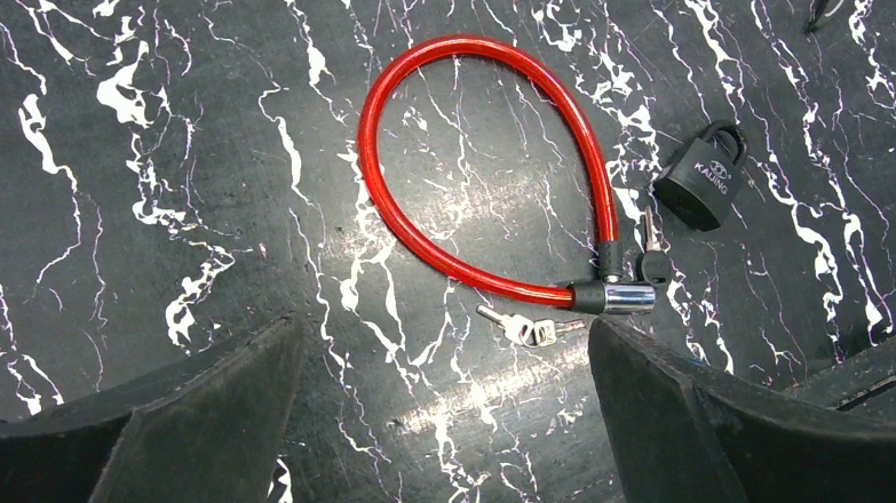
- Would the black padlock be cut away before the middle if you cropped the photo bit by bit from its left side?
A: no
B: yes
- A
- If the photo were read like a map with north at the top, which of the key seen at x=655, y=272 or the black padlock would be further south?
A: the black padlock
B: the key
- B
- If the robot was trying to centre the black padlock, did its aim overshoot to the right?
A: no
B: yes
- A
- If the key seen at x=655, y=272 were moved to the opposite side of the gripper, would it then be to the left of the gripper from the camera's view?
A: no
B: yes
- B
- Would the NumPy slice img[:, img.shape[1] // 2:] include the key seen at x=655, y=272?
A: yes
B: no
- A
